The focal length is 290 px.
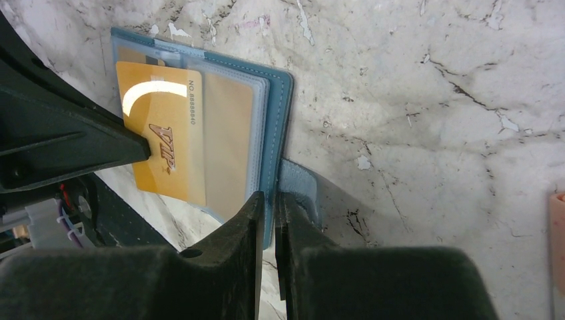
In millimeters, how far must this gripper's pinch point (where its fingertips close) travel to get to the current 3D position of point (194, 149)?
57

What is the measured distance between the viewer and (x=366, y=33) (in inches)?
4.13

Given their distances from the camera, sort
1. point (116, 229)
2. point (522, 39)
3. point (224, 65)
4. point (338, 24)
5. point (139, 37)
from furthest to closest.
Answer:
point (116, 229)
point (139, 37)
point (224, 65)
point (338, 24)
point (522, 39)

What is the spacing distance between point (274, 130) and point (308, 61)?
3.5 cm

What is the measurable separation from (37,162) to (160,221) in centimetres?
10.3

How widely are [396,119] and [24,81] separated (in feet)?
0.623

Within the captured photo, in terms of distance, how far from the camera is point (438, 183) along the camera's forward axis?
106 mm

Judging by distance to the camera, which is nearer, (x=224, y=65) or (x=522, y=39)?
(x=522, y=39)

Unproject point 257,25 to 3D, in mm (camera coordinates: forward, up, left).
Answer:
(132, 62, 12)

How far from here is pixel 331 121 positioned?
0.124 meters

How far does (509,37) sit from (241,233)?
98 millimetres

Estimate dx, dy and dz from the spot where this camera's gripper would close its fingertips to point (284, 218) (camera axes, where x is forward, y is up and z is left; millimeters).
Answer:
(-44, -2, -7)

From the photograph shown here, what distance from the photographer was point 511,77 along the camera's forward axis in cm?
8.4

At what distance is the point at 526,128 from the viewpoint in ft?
0.282

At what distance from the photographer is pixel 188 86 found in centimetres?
15.6

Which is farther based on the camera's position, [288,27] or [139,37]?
[139,37]

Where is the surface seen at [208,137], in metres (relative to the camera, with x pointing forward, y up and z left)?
(0.161, 0.014, 0.043)

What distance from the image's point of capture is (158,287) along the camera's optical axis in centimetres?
3.2

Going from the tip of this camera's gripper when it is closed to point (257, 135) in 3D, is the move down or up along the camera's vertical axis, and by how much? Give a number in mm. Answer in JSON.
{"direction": "up", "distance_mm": 31}

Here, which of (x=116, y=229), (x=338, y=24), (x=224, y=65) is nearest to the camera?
(x=338, y=24)

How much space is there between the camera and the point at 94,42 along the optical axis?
0.227 metres

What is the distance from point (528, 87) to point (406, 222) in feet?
0.202

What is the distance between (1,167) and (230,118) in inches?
5.32

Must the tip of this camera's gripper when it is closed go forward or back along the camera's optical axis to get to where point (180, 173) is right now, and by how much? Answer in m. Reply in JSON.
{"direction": "forward", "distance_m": 0.032}

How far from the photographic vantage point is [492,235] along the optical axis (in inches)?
3.93

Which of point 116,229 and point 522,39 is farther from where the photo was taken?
point 116,229

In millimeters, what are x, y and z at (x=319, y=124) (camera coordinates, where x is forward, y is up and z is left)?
(128, 17, -15)
